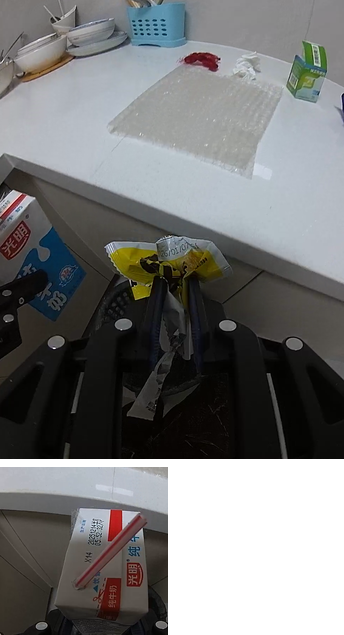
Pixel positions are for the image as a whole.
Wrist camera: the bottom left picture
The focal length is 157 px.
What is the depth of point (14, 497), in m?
0.17
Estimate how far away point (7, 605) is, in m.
0.36
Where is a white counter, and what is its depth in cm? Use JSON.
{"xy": [51, 468], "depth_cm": 18.1}
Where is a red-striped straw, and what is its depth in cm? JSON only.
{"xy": [109, 551], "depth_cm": 6.6}
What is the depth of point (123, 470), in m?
0.19
